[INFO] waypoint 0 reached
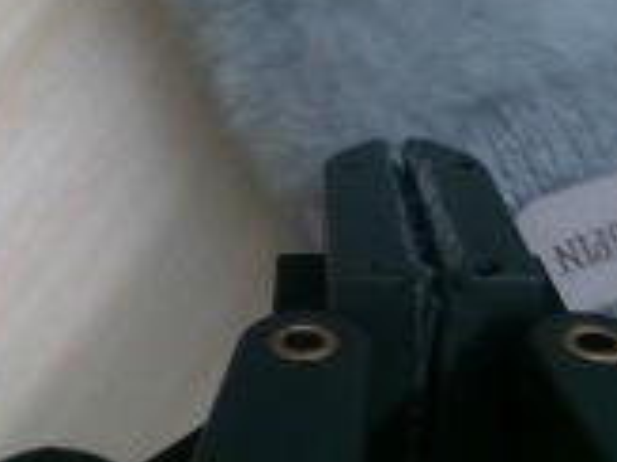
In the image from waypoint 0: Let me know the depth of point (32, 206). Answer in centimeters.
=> Measured from the camera, point (32, 206) is 17.4 centimetres away.
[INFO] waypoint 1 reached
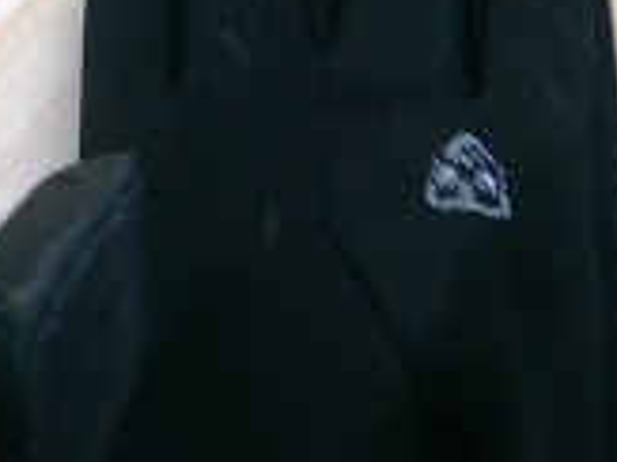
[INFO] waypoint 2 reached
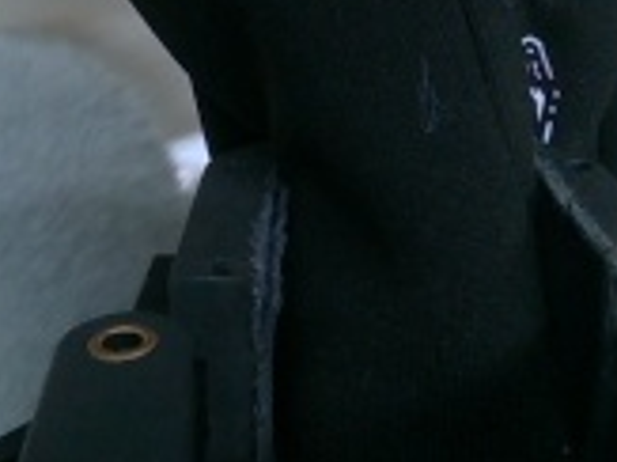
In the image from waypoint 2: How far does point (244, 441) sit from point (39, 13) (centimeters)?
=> The distance from point (39, 13) to point (244, 441) is 22.7 centimetres.
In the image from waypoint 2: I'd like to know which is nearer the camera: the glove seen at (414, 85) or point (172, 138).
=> Looking at the glove seen at (414, 85) and point (172, 138), the camera sits closer to the glove seen at (414, 85).
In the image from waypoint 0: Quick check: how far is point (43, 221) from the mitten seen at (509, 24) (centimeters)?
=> The distance of point (43, 221) from the mitten seen at (509, 24) is about 10.2 centimetres.
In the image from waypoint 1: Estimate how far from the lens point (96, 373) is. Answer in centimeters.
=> The photo places point (96, 373) at a depth of 8.4 centimetres.
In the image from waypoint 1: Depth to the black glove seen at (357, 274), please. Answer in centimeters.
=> From the lens, the black glove seen at (357, 274) is about 13.5 centimetres away.
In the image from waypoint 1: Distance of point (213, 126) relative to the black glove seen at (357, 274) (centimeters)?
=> Between the black glove seen at (357, 274) and point (213, 126), the distance is 3.9 centimetres.
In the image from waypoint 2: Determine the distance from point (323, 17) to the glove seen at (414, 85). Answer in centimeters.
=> The distance of point (323, 17) from the glove seen at (414, 85) is about 1.2 centimetres.
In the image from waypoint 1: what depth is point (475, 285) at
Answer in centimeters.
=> Point (475, 285) is at a depth of 13.7 centimetres.
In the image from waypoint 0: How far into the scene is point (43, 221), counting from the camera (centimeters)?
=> The z-distance from the camera to point (43, 221) is 17.3 centimetres.
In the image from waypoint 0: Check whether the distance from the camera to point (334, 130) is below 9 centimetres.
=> No
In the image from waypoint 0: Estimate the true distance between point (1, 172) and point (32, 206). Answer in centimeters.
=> Between point (1, 172) and point (32, 206), the distance is 1.0 centimetres.
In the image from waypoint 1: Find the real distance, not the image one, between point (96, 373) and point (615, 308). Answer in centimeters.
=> Taking depth into account, point (96, 373) and point (615, 308) are 9.3 centimetres apart.
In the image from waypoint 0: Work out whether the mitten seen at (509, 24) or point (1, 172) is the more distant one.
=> Ranking the mitten seen at (509, 24) and point (1, 172) by depth, the farther comes out as point (1, 172).
